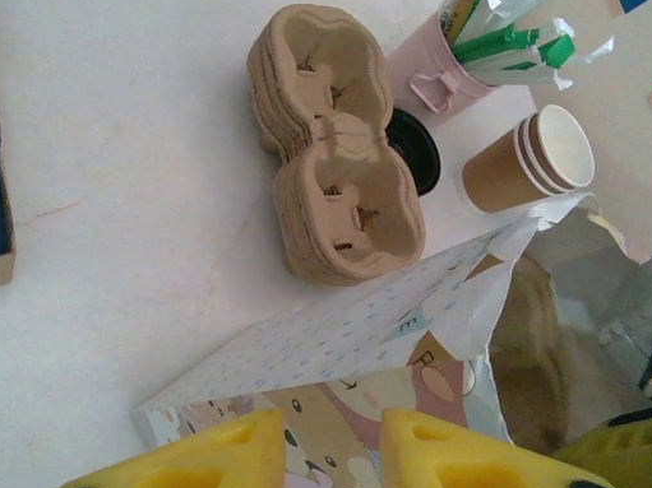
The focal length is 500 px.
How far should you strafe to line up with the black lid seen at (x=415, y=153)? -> Probably 85 millimetres right.
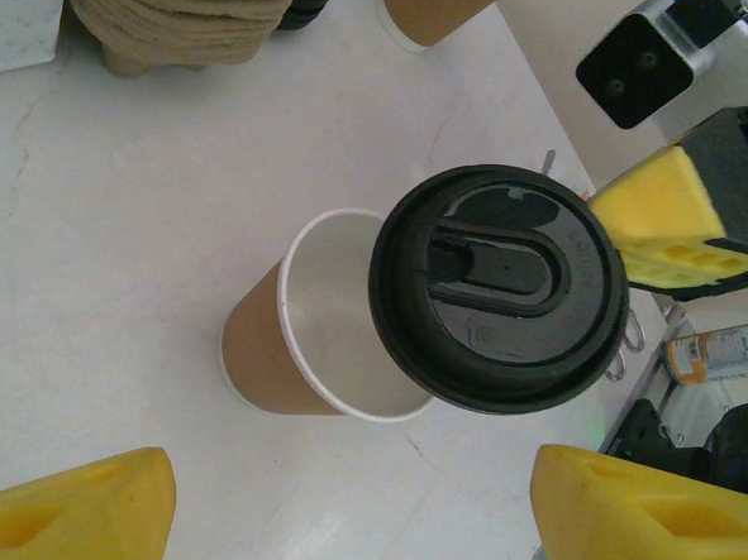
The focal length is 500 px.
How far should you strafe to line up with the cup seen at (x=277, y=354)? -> Probably 27 millimetres left.
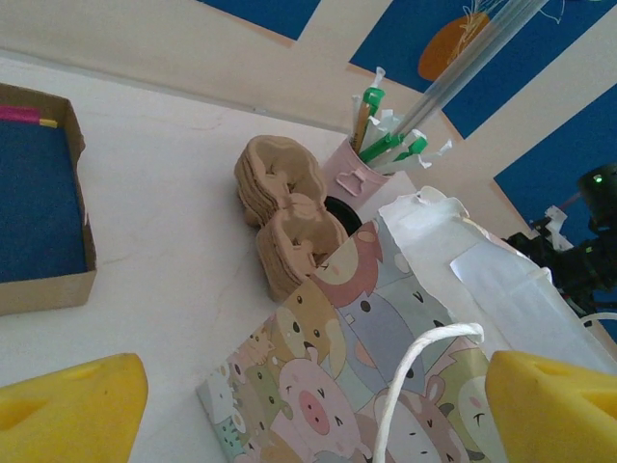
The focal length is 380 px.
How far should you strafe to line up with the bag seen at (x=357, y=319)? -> Probably 22 millimetres right.
